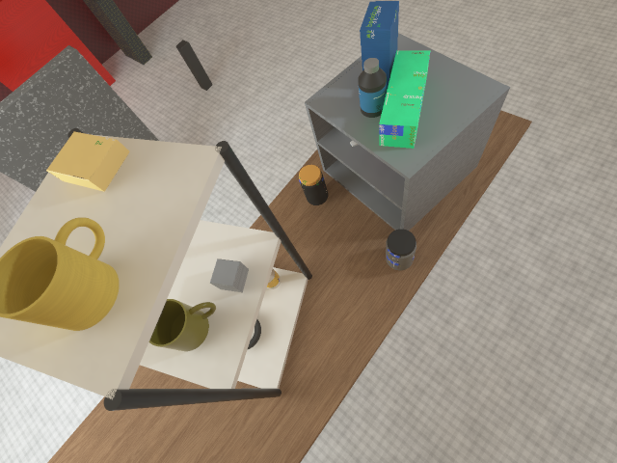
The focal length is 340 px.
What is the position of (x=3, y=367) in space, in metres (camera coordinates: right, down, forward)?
(-1.651, 0.733, 1.815)

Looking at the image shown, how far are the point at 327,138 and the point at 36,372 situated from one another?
196.5 centimetres

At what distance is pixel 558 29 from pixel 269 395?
8.419 ft

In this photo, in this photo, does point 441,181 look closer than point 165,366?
No

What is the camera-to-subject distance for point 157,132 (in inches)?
92.31

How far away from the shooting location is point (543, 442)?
122.8 cm

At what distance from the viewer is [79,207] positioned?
0.450m

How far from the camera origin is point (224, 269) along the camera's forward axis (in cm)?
62.9

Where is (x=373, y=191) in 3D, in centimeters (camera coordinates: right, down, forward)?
(19.7, -12.1, 101.5)

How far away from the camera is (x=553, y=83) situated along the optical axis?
6.098ft

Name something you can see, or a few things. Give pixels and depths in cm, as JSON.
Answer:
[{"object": "bottle", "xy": [372, 89], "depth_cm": 69.9}, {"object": "jar", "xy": [313, 184], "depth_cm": 94.3}, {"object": "box", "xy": [404, 98], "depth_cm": 68.8}]

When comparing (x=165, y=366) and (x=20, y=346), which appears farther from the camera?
(x=165, y=366)

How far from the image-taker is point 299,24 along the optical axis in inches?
99.46

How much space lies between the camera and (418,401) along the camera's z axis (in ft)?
4.462

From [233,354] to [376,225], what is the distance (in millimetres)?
555

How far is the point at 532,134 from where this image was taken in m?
1.755

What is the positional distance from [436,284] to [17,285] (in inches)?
58.90
